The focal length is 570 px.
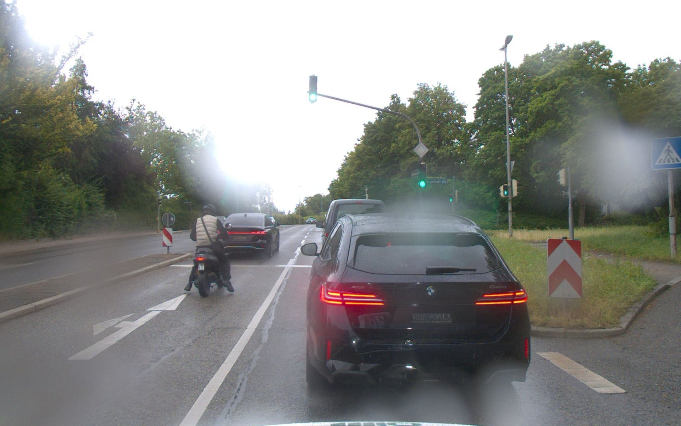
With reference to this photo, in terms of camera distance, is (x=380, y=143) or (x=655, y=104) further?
(x=380, y=143)

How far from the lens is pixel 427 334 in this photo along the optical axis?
166 inches

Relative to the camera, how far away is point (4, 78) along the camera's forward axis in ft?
81.0

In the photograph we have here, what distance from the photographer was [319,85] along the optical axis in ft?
63.3

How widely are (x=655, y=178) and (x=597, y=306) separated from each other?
487 inches

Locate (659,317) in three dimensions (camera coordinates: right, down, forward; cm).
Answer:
(450, 148, 821)

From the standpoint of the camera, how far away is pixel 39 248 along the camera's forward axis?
2494 cm

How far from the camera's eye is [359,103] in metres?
19.8

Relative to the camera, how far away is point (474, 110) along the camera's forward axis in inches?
2092

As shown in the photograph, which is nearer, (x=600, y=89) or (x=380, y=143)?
(x=600, y=89)

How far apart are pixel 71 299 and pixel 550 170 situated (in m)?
40.0

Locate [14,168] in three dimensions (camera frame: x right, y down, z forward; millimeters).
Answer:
(-15464, -1807, 26696)

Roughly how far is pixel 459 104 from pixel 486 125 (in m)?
11.0

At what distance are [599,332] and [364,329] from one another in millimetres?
4191

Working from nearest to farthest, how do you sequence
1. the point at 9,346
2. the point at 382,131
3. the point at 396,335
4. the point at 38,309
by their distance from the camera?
1. the point at 396,335
2. the point at 9,346
3. the point at 38,309
4. the point at 382,131

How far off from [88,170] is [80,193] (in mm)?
3607

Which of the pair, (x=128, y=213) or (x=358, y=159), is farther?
(x=358, y=159)

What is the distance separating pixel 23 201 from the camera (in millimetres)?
27942

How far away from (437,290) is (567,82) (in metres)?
41.9

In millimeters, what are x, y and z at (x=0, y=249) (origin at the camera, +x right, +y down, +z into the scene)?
(-14631, 1595, 24271)

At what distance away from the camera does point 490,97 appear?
50409 mm

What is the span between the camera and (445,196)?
5023 cm

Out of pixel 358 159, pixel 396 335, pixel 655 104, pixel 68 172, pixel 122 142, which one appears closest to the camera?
pixel 396 335
